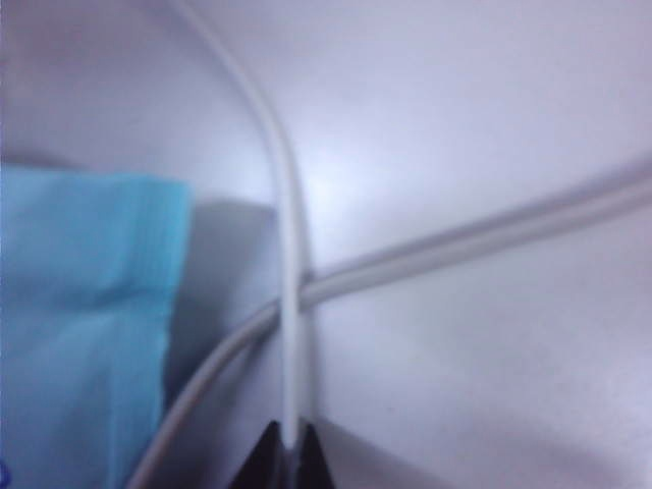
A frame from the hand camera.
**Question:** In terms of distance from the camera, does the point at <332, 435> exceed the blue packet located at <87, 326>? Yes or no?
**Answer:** yes

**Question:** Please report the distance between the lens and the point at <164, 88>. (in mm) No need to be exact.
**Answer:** 116mm

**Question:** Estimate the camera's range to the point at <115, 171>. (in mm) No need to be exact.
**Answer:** 119mm

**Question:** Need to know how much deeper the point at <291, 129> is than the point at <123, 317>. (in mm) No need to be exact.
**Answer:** 21mm

